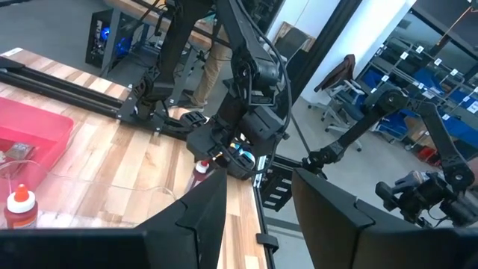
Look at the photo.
What's the planar correction from the current tool axis to the small bottle at (20,211)? (Unit: cm) Roughly is fine. Answer in JSON. Use signs: + is right and down.
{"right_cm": -30, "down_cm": 15}
How much farther forward along the tool axis is the small bottle at (20,211) than the fingertips? (Unit: cm) Roughly is fine. Answer in JSON.
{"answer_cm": 17}
